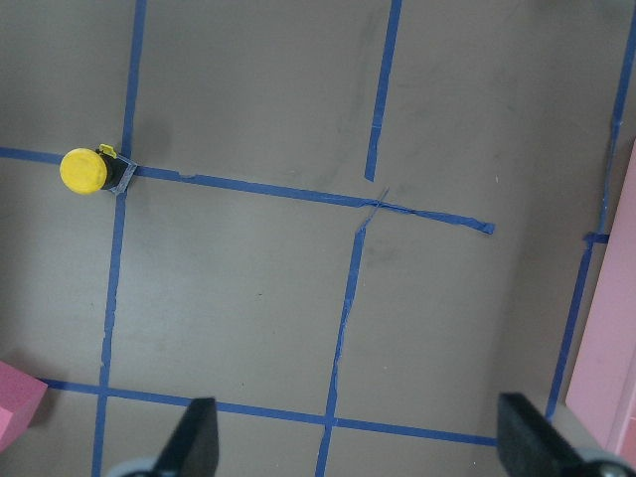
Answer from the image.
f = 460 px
**Question:** Tell me which way, left or right, the TCP should go for the pink cube at (21, 390). Reply in plain English.
**Answer:** I'm going with left.

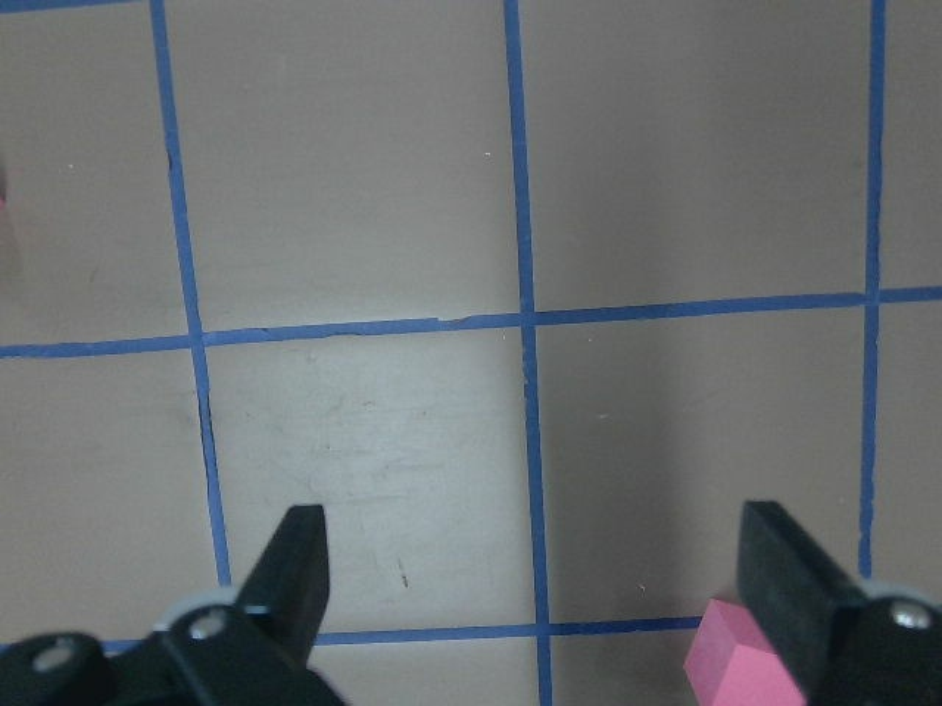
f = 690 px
**Question:** Tell me which way, left or right, the TCP should go for the pink cube at (733, 668). Reply in plain English.
**Answer:** I'm going with right.

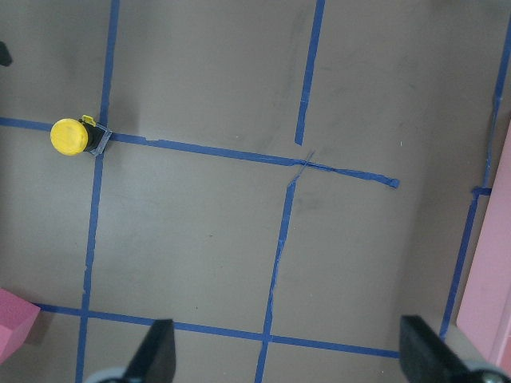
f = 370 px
**Question:** Tell me which way, left or right, the TCP should go for the pink cube at (18, 313). Reply in plain English.
**Answer:** I'm going with left.

